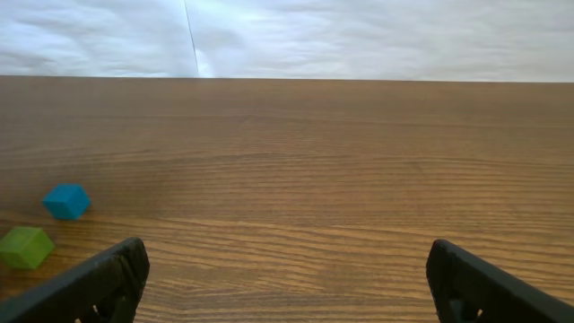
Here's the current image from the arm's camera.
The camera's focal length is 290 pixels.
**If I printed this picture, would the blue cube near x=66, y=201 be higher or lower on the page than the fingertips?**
Higher

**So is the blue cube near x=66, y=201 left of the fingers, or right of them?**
Left

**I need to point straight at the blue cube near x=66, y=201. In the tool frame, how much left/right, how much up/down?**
22.8 cm left and 10.1 cm down

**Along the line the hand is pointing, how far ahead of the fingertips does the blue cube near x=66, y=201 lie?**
Approximately 16.8 cm

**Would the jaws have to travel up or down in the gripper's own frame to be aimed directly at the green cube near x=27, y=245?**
Down

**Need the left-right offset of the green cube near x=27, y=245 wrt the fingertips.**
22.5 cm left

